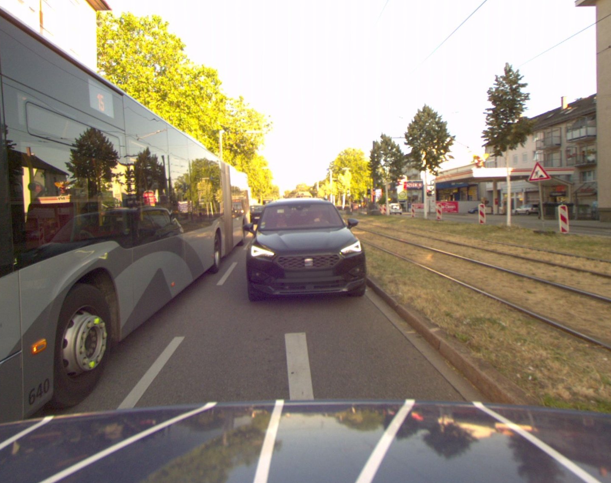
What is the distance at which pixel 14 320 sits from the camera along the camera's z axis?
226cm

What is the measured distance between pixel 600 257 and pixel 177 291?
433 inches

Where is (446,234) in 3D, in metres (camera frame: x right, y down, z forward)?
(6.56, -0.41, 18.67)

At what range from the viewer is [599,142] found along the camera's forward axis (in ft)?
83.6

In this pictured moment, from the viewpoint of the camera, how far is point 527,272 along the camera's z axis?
8958 millimetres

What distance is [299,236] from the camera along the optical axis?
6.47m

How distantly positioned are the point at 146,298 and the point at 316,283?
7.58 feet

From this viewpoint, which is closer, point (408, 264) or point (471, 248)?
point (408, 264)

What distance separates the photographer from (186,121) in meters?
28.9

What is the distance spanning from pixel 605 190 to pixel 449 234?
14.3 metres

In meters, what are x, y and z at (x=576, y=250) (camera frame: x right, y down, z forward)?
(8.16, 0.21, 12.37)

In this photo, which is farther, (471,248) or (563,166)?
(563,166)

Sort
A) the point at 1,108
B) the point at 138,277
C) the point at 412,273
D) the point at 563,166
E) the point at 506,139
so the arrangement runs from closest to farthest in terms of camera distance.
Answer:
the point at 1,108
the point at 138,277
the point at 412,273
the point at 506,139
the point at 563,166

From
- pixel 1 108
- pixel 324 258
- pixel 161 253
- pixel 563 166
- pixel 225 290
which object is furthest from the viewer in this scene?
pixel 563 166

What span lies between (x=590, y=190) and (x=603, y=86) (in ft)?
71.8

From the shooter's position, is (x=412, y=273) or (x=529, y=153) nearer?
(x=412, y=273)

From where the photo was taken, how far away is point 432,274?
8.61 m

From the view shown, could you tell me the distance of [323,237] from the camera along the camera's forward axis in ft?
20.8

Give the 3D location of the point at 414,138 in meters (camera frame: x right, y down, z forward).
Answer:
(7.44, -7.22, 26.80)

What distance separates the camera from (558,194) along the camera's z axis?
51.6 meters

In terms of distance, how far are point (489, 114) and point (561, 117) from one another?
4136 cm

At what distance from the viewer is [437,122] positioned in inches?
1050

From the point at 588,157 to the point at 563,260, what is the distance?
45.7m
